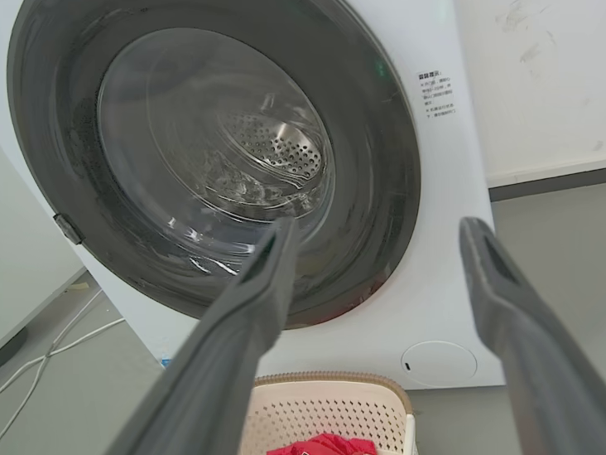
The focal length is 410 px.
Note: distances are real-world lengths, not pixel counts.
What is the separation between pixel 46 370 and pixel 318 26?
3.958 ft

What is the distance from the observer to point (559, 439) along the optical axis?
0.056 metres

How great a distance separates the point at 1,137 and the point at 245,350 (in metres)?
0.637

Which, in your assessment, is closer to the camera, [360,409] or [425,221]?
[425,221]

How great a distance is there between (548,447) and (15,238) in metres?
1.505

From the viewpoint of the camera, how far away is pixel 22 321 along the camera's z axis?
1293mm

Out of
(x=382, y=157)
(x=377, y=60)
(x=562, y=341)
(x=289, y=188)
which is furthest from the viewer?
(x=289, y=188)

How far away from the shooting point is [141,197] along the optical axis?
0.599m

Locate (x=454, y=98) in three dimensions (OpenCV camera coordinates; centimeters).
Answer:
(14.7, -12.8, 38.1)

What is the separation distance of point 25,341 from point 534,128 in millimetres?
1556

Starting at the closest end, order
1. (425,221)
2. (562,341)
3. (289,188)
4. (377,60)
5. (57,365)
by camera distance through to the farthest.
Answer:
1. (562,341)
2. (377,60)
3. (425,221)
4. (289,188)
5. (57,365)

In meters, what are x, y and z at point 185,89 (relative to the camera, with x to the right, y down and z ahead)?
(-0.137, -0.162, 0.500)

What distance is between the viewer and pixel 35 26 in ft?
1.441

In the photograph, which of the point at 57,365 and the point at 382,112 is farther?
the point at 57,365

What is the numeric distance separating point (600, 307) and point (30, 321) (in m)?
1.453

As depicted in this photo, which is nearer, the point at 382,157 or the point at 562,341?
the point at 562,341

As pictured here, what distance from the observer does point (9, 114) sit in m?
0.554

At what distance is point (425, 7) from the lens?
0.345 meters

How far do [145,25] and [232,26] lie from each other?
97 millimetres

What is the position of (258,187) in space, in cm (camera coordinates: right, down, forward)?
(-6.0, -5.6, 57.8)

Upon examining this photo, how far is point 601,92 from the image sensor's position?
818 millimetres

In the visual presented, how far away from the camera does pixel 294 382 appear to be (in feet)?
2.052

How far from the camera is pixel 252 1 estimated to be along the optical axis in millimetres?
360
